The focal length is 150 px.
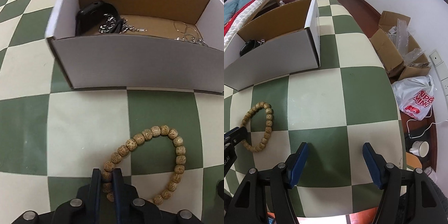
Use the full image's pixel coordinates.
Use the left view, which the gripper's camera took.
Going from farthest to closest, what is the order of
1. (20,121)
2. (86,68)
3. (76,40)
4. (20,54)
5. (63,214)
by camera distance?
(20,54) → (20,121) → (86,68) → (76,40) → (63,214)

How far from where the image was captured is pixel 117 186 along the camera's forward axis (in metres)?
0.088

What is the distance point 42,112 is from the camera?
0.137 metres

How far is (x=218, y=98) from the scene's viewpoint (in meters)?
0.150

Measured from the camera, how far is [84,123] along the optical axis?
136 millimetres

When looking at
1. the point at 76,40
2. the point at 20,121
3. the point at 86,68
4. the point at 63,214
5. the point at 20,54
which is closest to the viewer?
the point at 63,214

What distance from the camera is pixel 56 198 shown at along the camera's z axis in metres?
0.115

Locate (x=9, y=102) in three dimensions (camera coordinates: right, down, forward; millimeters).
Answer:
(-112, -14, 140)

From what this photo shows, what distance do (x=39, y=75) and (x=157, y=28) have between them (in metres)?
0.156

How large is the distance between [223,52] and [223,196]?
0.432ft

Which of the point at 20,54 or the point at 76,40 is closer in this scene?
the point at 76,40

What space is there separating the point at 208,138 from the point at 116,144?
0.097m

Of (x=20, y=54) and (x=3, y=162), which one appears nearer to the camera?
(x=3, y=162)

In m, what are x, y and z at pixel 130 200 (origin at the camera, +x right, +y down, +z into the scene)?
(0.010, 0.048, 0.073)

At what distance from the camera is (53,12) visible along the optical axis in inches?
3.39

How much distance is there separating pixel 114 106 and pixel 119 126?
0.063 feet

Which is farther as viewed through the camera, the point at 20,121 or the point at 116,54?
the point at 20,121

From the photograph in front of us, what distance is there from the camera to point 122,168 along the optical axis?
12.5 cm

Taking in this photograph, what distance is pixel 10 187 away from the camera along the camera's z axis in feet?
0.375

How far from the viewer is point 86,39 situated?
8.3cm

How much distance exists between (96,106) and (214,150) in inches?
5.20

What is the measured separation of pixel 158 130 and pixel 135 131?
0.021m

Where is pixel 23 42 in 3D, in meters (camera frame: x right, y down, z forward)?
(-0.116, -0.098, 0.164)
